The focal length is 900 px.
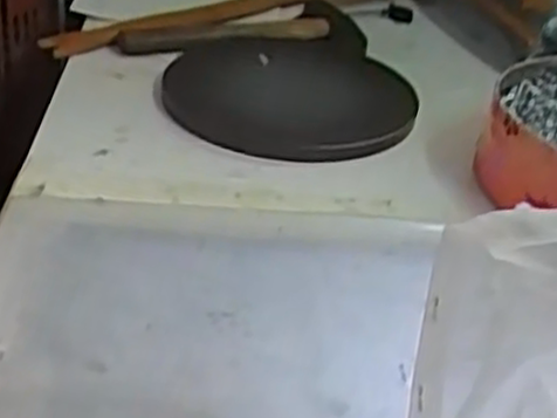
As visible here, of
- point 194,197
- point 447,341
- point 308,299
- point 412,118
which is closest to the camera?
point 447,341

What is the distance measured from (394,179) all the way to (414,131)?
57 mm

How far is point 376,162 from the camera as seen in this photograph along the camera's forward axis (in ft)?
1.982

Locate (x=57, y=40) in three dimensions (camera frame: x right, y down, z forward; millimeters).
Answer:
(-176, -135, 714)

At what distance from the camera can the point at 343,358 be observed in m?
0.442

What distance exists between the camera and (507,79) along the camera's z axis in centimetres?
61.5

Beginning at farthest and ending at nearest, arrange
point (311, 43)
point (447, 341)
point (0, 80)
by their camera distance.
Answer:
point (0, 80) > point (311, 43) > point (447, 341)

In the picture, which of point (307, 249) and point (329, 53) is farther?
point (329, 53)

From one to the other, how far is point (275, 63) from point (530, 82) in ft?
0.589

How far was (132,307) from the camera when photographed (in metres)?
0.455

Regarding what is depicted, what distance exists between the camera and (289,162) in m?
0.588

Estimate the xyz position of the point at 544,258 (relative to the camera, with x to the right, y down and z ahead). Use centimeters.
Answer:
(8.2, 1.5, 28.4)

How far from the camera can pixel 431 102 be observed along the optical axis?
2.219 ft

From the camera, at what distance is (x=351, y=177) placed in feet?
1.929

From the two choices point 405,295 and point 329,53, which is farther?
point 329,53

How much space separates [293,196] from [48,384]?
0.204 m

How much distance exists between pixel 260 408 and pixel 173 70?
0.324m

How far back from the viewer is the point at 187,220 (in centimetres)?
52.1

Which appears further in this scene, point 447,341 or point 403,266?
point 403,266

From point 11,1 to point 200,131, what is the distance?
32.7cm

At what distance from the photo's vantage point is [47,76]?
872mm

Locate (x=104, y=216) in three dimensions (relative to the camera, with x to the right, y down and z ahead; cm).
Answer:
(-10.1, 0.4, 52.2)

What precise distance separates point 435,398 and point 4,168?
732mm
